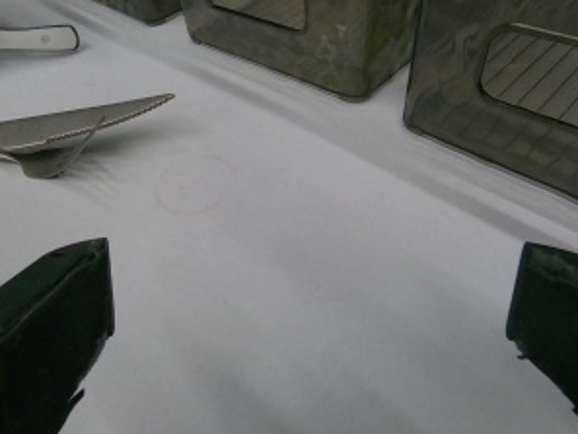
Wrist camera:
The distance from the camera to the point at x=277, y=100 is 24.4 cm.
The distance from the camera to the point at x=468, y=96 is 18.3 cm.
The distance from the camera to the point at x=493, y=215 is 17.7 cm.
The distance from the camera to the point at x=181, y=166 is 21.4 cm.
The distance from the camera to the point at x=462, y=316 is 14.9 cm.
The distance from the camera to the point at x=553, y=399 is 13.0 cm.
